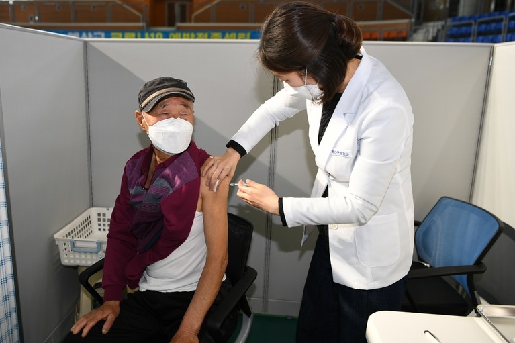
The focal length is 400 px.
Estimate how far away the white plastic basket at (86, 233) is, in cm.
207.2
